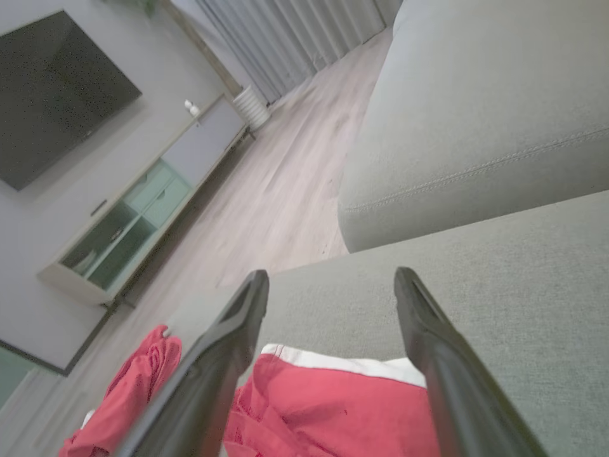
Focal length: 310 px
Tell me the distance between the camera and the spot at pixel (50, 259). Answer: ~2.0 m
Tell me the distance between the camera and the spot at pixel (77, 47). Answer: ~2.4 m
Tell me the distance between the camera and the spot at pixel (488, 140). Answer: ~0.4 m
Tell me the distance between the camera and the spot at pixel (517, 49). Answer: ~0.5 m
